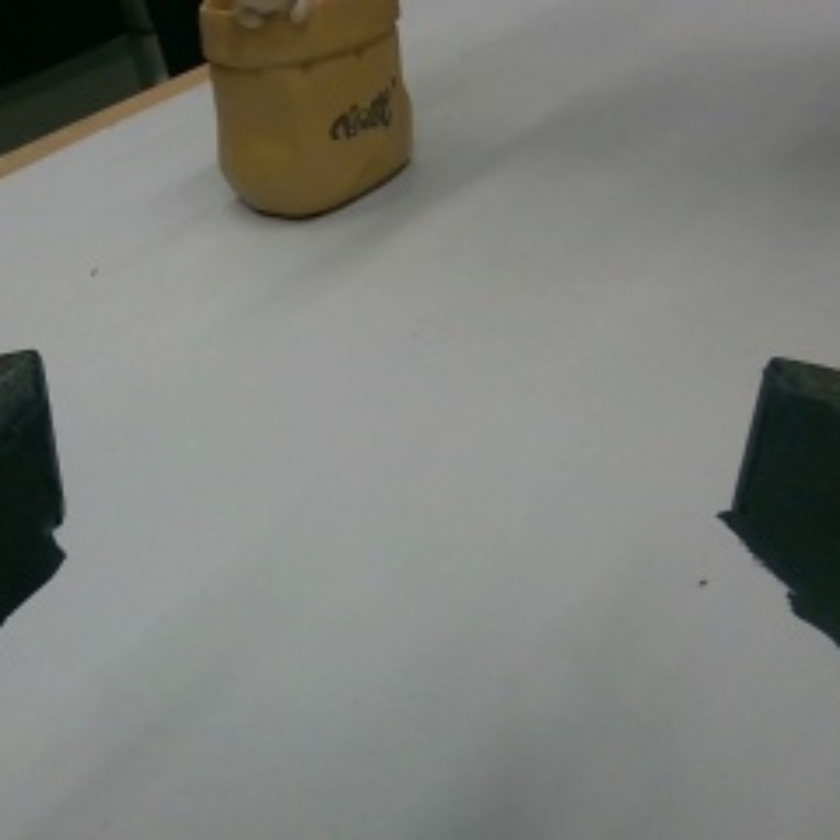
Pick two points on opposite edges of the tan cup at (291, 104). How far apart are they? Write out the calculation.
Real size ≈ 7.6 cm
Opposite edges: (217, 114), (405, 90)
Size in pixels = √((405 - 217)² + (114 - 90)²) = 190 px
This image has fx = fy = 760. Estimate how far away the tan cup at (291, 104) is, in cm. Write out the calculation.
Depth = focal length · real size / size in pixels = 760 · 7.6 / 190 = 30.4 cm
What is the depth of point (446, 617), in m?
0.16
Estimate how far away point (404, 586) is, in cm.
17.1
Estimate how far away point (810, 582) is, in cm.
8.1
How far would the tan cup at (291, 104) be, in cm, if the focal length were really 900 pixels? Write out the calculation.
Depth = focal length · real size / size in pixels = 900 · 7.6 / 190 = 36.0 cm
